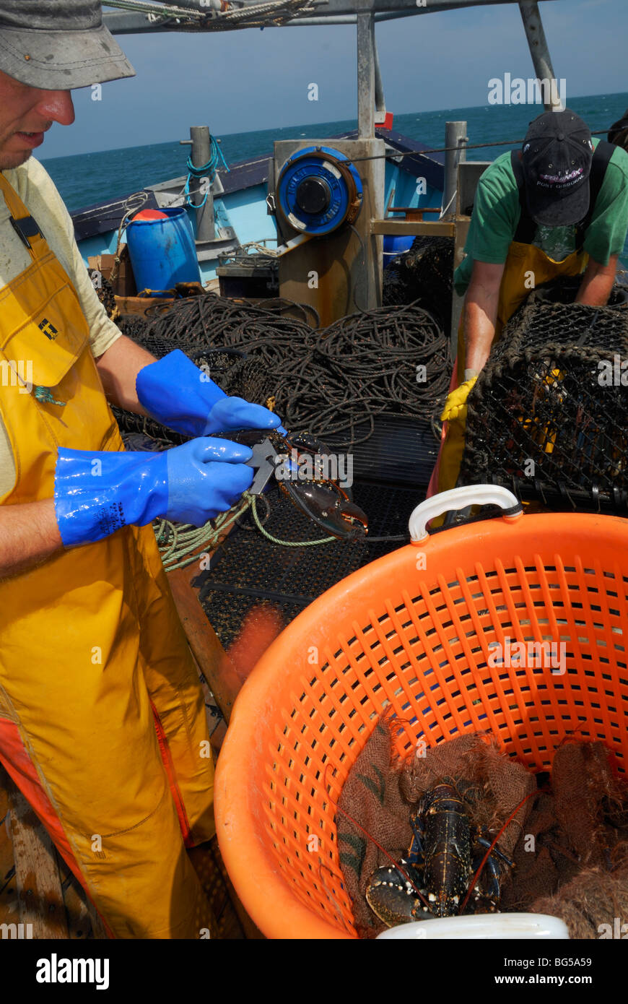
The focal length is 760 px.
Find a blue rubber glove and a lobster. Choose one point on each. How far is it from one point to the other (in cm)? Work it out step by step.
Blue rubber glove: at (146, 487), depth ≈ 109.2 cm
Lobster: at (439, 864), depth ≈ 114.6 cm
Offset in the image plane ≈ 71.1 cm
Depth offset = 114.6 − 109.2 = 5.4 cm
Straight-line distance = √(offset in the image plane² + depth offset²) = √(71.1² + 5.4²) = 71.3 cm
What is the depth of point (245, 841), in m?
0.865
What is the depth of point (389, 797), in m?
1.176
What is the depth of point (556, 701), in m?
1.233
